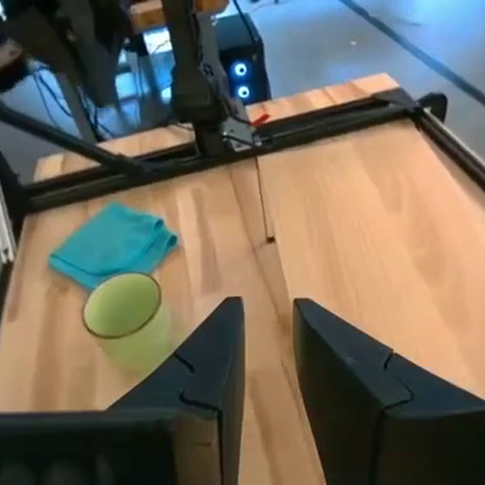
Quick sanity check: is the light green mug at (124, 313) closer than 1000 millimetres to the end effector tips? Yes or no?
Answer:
Yes
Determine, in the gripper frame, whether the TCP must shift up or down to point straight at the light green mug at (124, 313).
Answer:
Down
